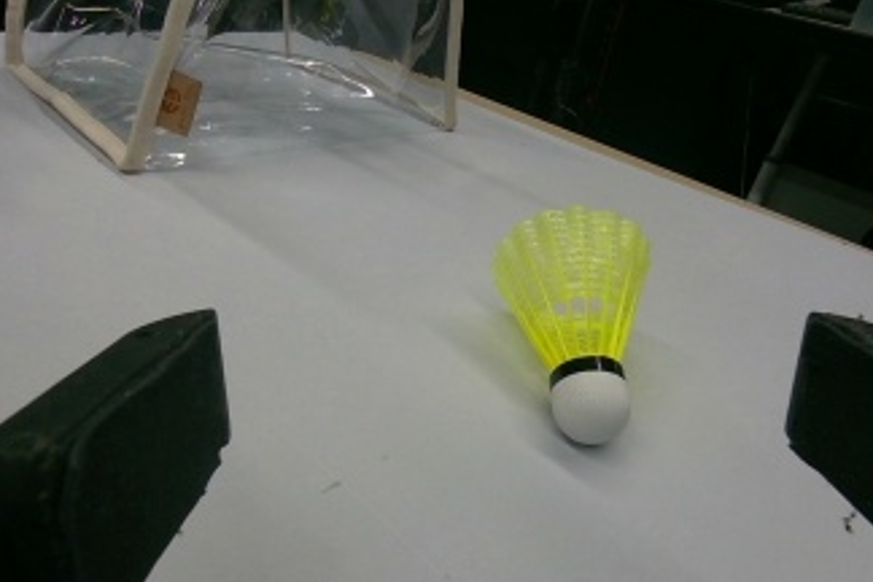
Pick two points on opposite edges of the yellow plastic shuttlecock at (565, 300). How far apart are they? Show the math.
Real span: about 7.8 cm
Edges: (552, 409), (578, 206)
Span in pixels = sqrt((578 - 552)^2 + (409 - 206)^2) = 205 px
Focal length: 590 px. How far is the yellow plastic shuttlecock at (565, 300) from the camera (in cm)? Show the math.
Distance = focal length * real span / span in pixels = 590 * 7.8 / 205 = 22.4 cm
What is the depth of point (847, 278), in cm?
35.8
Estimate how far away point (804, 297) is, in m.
0.327
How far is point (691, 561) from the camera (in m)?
0.172
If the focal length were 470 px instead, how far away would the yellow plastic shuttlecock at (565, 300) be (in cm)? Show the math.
Distance = focal length * real span / span in pixels = 470 * 7.8 / 205 = 17.9 cm
